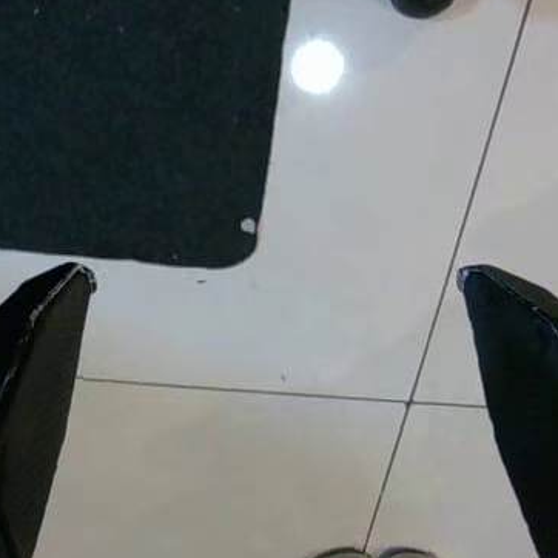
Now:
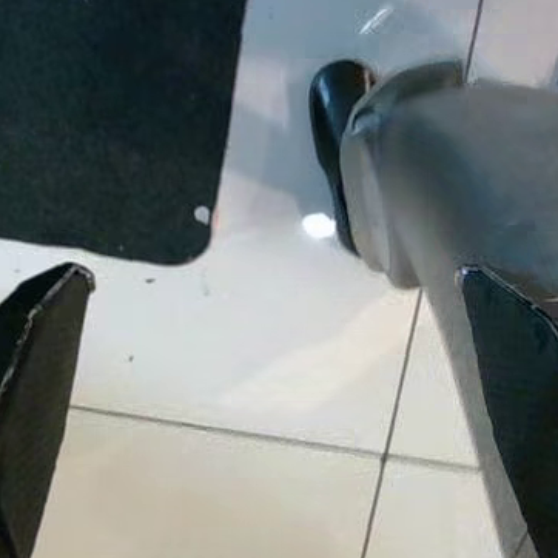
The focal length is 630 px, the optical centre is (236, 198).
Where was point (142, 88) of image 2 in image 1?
[184, 114]
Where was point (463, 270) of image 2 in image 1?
on the gripper
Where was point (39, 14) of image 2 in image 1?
[73, 46]
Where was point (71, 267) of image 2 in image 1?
on the gripper
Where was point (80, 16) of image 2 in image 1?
[117, 45]
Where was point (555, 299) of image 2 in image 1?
on the gripper
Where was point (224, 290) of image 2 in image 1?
[268, 285]
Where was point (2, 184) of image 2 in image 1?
[53, 208]
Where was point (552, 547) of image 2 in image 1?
on the gripper
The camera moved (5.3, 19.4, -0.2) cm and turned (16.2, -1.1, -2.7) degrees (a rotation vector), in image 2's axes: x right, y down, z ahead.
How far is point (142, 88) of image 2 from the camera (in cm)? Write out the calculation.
In image 1: (184, 114)
Lens distortion: small
With the camera's turn undone = (184, 114) rotated by (-16.2, 1.1, 2.7) degrees = (196, 291)
Disparity in y = 291 - 88 = 203 px
Pixels from centre = 291 - 198 = 93 px
Depth = (focal length * move down - pixels from centre * move ahead) / disparity = (630 * 19.4 - 93 * (-0.2)) / 203 = (12222 - (-18.6)) / 203 = 12240.6 / 203 = 60.3 cm
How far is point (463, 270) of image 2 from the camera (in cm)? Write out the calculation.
In image 1: it moves with the camera, so can't triangulate
Estimated depth ≈ 11.3 cm
